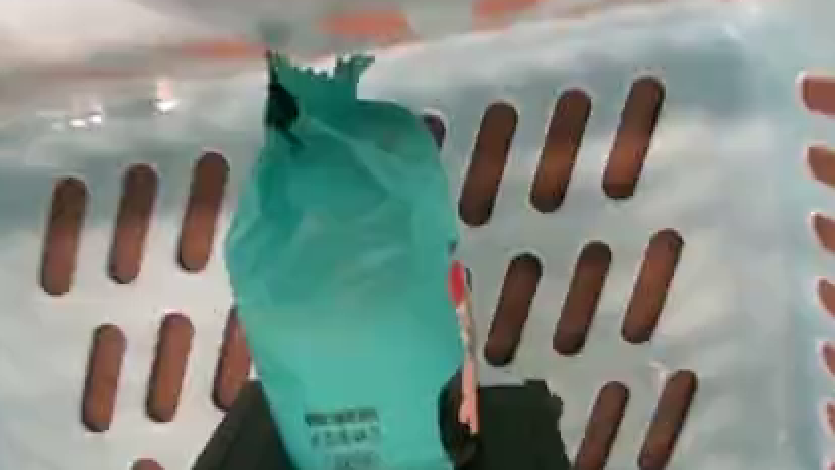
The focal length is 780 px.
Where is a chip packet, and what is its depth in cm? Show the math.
Pixel: (349, 325)
Edges: (254, 364), (468, 343)
Apparent size = √((468 - 254)² + (364 - 343)²) = 215 px
True size ≈ 3.0 cm
Distance = focal length · true size / apparent size = 780 · 3.0 / 215 = 10.9 cm
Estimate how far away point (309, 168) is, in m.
0.104
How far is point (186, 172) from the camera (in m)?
0.233
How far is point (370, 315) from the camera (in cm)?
10.4
